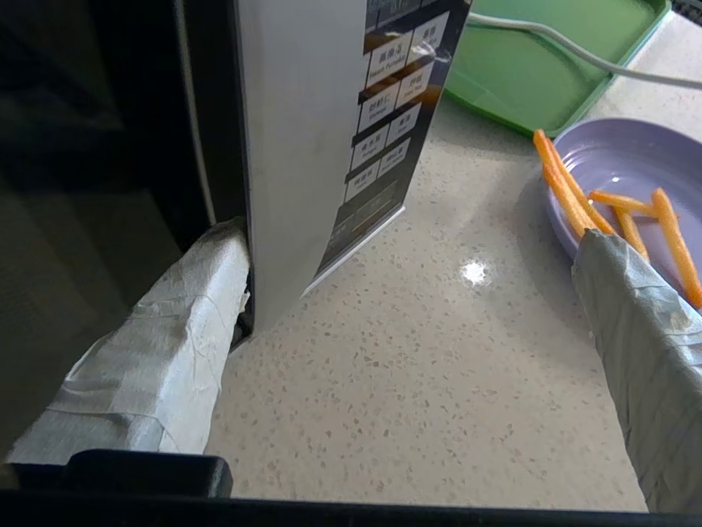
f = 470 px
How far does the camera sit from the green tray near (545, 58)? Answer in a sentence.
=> Measured from the camera, the green tray near (545, 58) is 16.6 in away.
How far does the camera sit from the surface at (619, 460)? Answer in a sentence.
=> Measured from the camera, the surface at (619, 460) is 9.2 in away.
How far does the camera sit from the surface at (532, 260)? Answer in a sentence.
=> Measured from the camera, the surface at (532, 260) is 11.5 in away.
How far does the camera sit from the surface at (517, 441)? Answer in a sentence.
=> Measured from the camera, the surface at (517, 441) is 9.0 in away.
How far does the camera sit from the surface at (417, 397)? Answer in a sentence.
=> Measured from the camera, the surface at (417, 397) is 9.2 in away.
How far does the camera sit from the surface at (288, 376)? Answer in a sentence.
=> Measured from the camera, the surface at (288, 376) is 9.1 in away.
